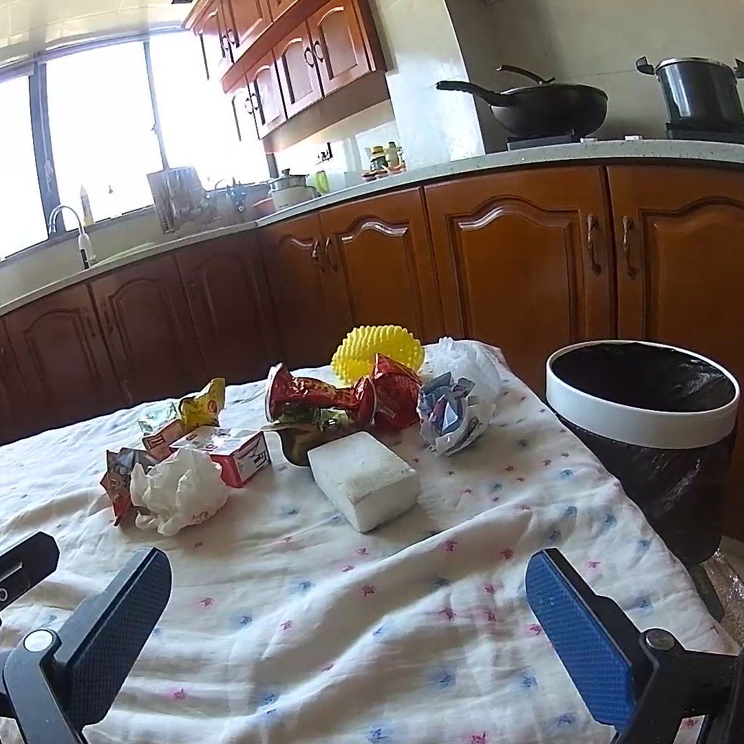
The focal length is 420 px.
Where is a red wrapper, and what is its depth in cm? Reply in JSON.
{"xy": [397, 385], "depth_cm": 38.0}
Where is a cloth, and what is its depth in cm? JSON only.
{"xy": [324, 676], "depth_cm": 17.1}
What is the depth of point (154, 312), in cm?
145.3
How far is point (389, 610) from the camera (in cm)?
20.3
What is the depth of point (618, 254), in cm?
60.2
